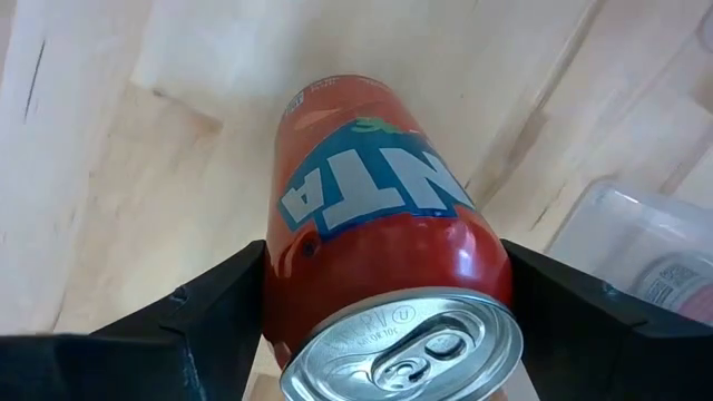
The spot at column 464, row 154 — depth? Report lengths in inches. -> 7.8 in or so.
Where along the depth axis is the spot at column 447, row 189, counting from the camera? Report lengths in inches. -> Maybe 3.4 in.
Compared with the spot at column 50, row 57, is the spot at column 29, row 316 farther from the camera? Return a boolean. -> true
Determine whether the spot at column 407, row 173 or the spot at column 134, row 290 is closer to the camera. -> The spot at column 407, row 173 is nearer the lens.
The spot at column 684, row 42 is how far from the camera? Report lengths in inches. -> Its depth is about 7.6 in.
